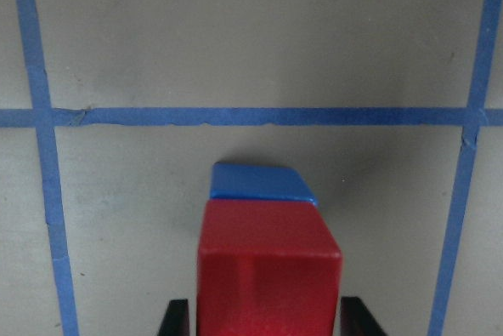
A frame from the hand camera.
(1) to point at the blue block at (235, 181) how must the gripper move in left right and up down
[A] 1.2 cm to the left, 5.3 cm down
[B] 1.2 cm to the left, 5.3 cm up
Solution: B
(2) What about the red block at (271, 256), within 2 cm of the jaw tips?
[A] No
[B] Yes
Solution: A
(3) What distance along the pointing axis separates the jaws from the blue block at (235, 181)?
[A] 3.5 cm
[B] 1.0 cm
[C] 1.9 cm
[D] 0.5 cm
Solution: A
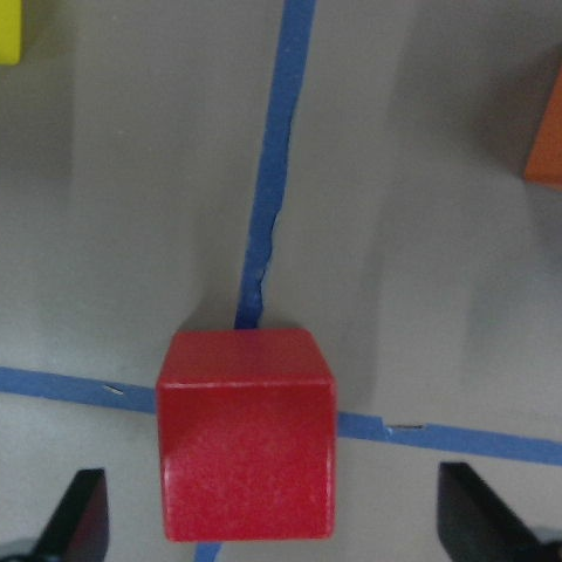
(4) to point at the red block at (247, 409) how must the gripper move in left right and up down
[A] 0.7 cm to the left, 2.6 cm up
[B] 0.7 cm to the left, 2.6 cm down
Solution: A
